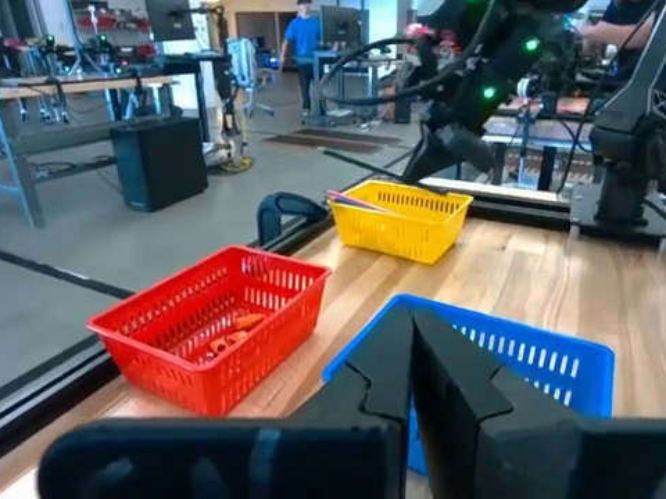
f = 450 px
[request] how far the spot at pixel (233, 284) from the spot at pixel (360, 243)
(A) 8cm
(B) 18cm
(C) 4cm
[reply] (B)
[request] The spot at pixel (360, 243) farther than the spot at pixel (233, 284) by?
(A) 19cm
(B) 12cm
(C) 7cm
[reply] (B)
[request] ok so the spot at pixel (14, 115) and the spot at pixel (88, 173), which one is further away from the camera in this shot
(A) the spot at pixel (88, 173)
(B) the spot at pixel (14, 115)
[reply] (A)
[request] Give the depth of the spot at pixel (27, 85) relative to the camera.
(A) 158cm
(B) 287cm
(C) 87cm
[reply] (B)
[request] Distance of the spot at pixel (0, 289) from the lens?
(A) 54cm
(B) 87cm
(C) 141cm
(D) 227cm
[reply] (D)
[request] Say the depth of the spot at pixel (282, 175).
(A) 787cm
(B) 388cm
(C) 1596cm
(D) 191cm
[reply] (B)
